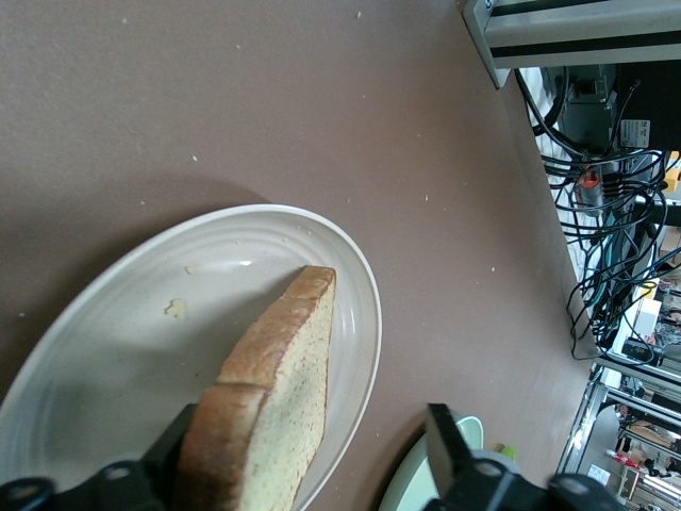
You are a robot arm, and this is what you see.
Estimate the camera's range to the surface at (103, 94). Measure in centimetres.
14.4 centimetres.
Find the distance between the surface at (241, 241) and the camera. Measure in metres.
0.188 metres.
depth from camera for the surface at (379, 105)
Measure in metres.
0.252 metres.
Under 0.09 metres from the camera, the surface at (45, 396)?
Nope.
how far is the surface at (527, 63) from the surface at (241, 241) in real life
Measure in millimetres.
266 millimetres.
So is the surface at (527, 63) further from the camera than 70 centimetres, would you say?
Nope.
